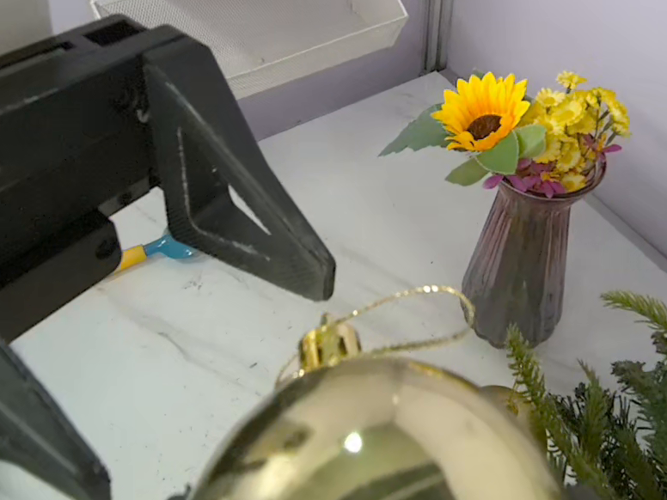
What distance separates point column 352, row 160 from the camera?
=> Approx. 79 cm.
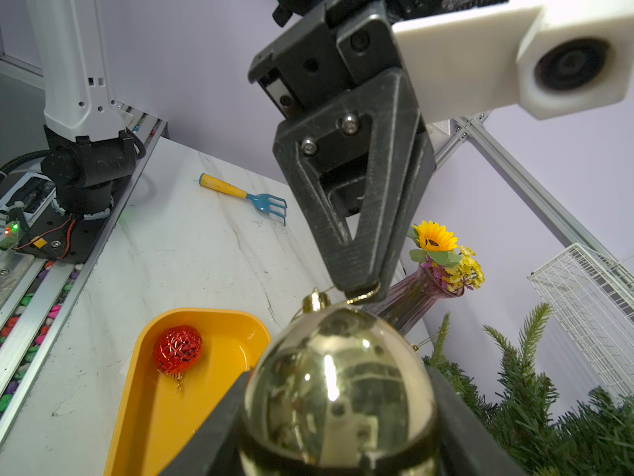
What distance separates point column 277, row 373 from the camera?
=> Approx. 7 cm.
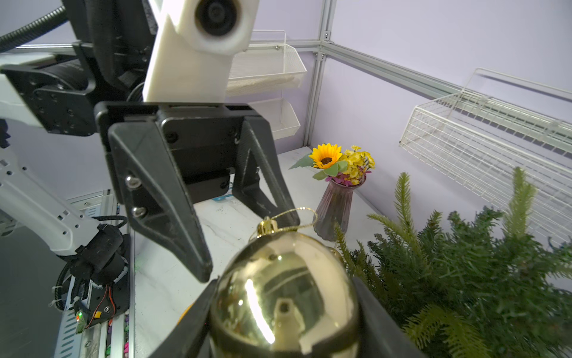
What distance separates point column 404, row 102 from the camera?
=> Approx. 54 cm.
